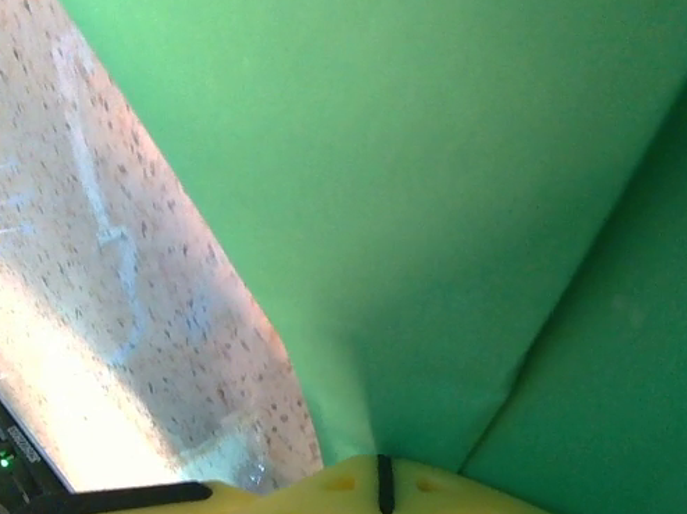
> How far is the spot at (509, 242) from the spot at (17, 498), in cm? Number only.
45.2
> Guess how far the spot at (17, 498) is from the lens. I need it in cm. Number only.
39.3
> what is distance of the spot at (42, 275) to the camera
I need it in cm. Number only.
21.1
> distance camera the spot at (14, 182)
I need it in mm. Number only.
191
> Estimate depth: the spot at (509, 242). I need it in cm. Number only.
6.0
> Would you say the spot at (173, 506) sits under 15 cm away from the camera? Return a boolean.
True
